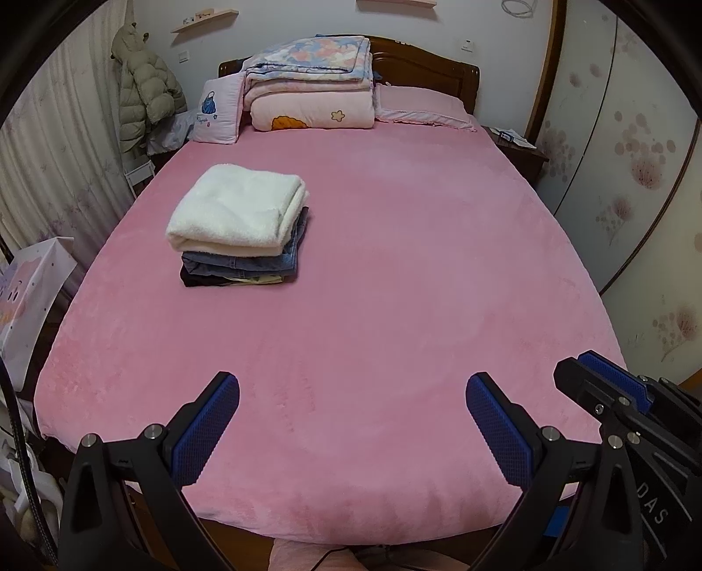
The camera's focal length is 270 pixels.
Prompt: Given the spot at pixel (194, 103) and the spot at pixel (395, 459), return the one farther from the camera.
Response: Between the spot at pixel (194, 103) and the spot at pixel (395, 459), the more distant from the lens is the spot at pixel (194, 103).

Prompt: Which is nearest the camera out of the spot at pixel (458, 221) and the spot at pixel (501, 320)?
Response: In this photo, of the spot at pixel (458, 221) and the spot at pixel (501, 320), the one closer to the camera is the spot at pixel (501, 320).

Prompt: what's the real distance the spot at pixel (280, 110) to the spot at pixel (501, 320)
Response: distance from the spot at pixel (280, 110) to the spot at pixel (501, 320) is roughly 129.3 cm

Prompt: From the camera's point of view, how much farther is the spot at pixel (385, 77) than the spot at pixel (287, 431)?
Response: Seen from the camera, the spot at pixel (385, 77) lies further off than the spot at pixel (287, 431) by about 93.7 cm.

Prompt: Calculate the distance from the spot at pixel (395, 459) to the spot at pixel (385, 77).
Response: As the crow flies, the spot at pixel (395, 459) to the spot at pixel (385, 77) is 193.6 cm.

